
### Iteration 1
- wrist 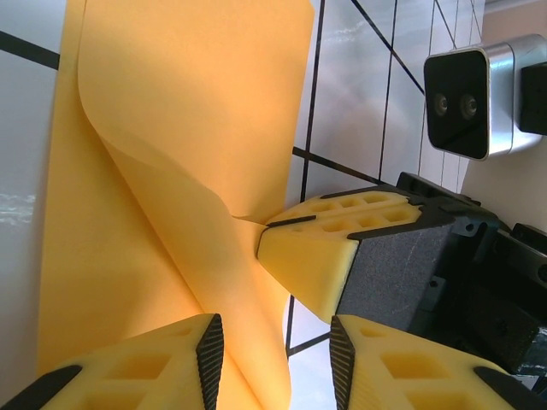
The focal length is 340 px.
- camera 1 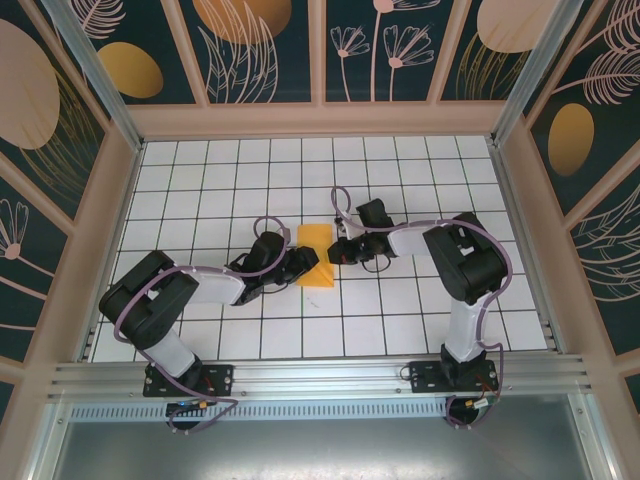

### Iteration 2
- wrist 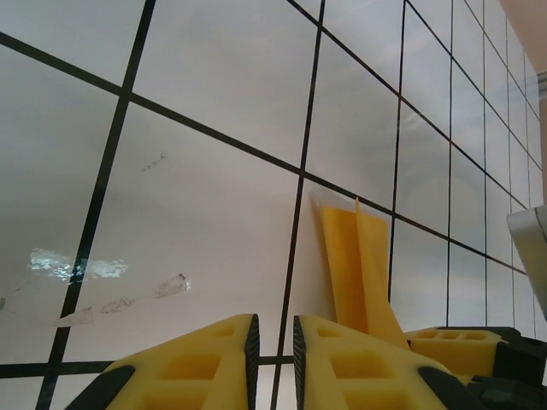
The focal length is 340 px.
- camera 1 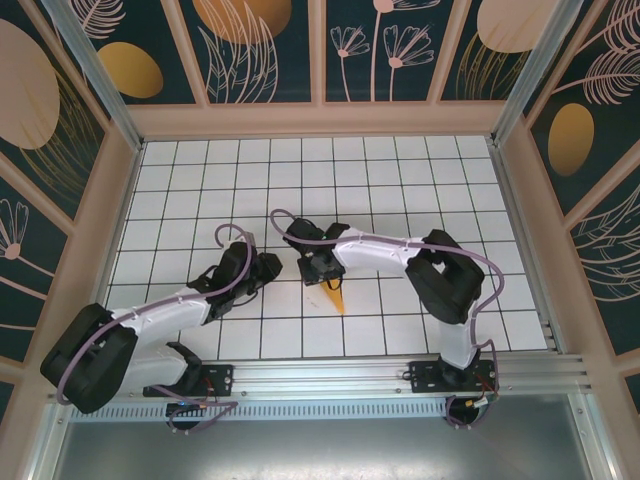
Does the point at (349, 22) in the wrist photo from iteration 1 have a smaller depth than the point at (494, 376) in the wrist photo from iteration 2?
No
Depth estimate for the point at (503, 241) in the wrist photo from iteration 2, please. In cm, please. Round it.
43 cm

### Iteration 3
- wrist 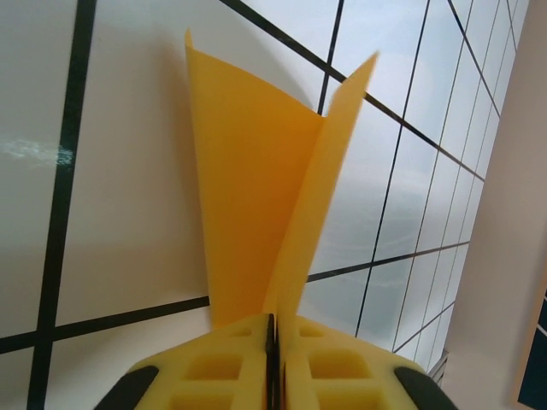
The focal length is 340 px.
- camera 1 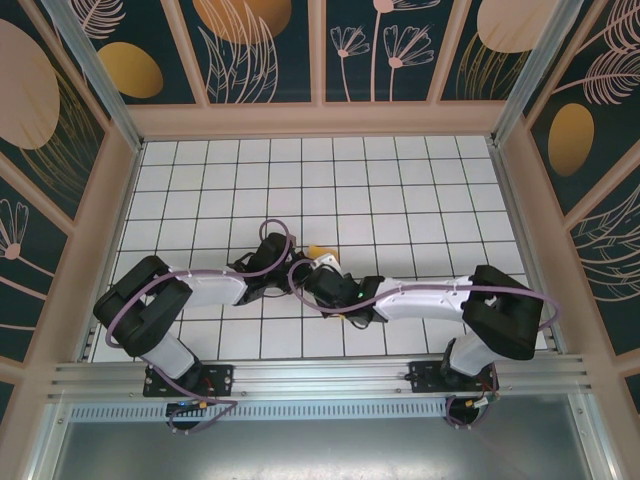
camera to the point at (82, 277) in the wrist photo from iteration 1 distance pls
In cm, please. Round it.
9 cm
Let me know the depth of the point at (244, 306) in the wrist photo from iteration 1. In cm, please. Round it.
13 cm
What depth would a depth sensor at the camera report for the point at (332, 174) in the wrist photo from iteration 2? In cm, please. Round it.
21 cm
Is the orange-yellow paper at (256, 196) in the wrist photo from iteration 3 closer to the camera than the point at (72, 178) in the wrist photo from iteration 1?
No
